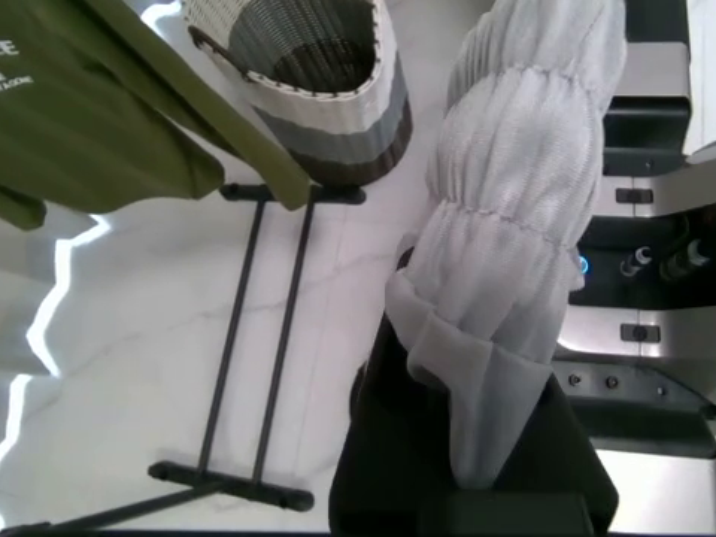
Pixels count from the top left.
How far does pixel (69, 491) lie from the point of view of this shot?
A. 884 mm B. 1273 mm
B. 1273 mm
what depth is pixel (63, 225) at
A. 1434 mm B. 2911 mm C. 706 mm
A. 1434 mm
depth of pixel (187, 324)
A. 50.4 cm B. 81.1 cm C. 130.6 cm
C. 130.6 cm
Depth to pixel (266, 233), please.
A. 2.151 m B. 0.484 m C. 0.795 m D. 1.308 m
D. 1.308 m
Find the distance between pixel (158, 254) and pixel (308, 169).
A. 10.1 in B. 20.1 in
B. 20.1 in
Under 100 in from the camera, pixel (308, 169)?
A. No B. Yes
B. Yes
